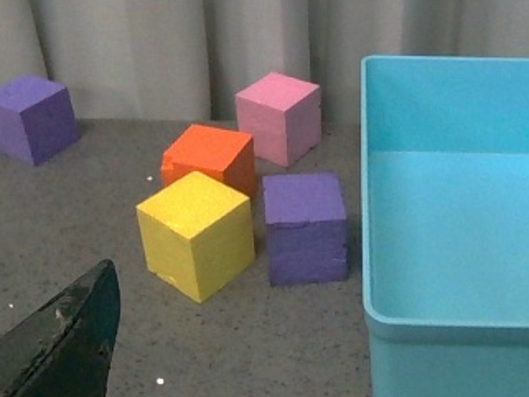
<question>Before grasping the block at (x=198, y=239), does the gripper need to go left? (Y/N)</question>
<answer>Y.</answer>
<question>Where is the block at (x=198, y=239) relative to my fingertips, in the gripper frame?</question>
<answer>Left by 9.4 cm, down by 21.9 cm and forward by 27.6 cm.</answer>
